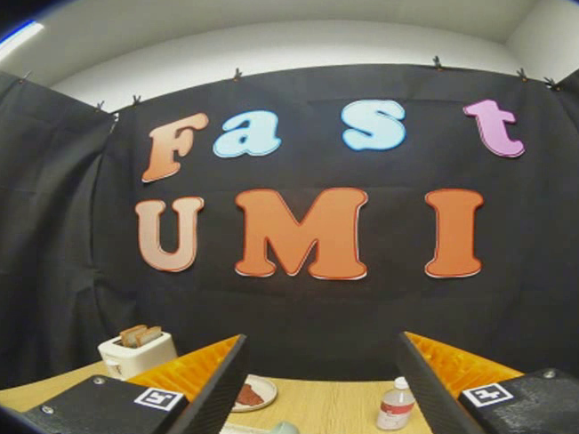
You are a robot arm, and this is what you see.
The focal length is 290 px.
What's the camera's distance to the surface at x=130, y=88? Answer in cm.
about 146.1 cm
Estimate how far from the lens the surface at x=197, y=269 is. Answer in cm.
about 85.0 cm
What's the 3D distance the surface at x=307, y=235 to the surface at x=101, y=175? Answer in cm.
about 88.2 cm
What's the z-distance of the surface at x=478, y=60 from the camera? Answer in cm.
about 114.6 cm
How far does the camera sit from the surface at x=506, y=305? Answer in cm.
about 60.1 cm
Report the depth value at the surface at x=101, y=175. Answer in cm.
about 99.9 cm
